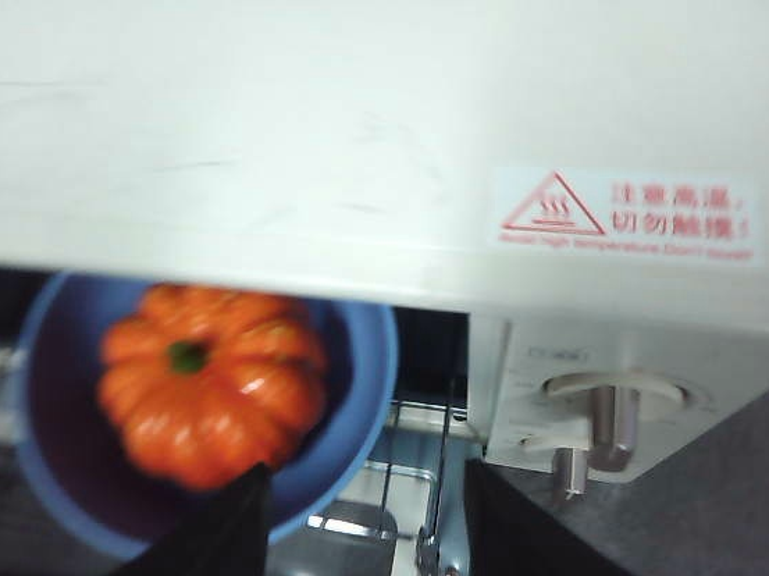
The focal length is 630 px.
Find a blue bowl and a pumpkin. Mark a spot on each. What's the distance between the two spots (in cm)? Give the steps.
Blue bowl: pixel (117, 508), depth ≈ 21.2 cm
Pumpkin: pixel (212, 390), depth ≈ 20.6 cm
Difference in the image plane ≈ 5.2 cm
Depth difference = 21.2 − 20.6 = 0.6 cm
Distance = √(difference in the image plane² + depth difference²) = √(5.2² + 0.6²) = 5.2 cm
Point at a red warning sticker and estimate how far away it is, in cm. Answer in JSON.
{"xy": [654, 216], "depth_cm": 13.4}
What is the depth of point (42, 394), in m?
0.220
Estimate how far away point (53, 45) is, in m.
0.178
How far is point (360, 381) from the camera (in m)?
0.223
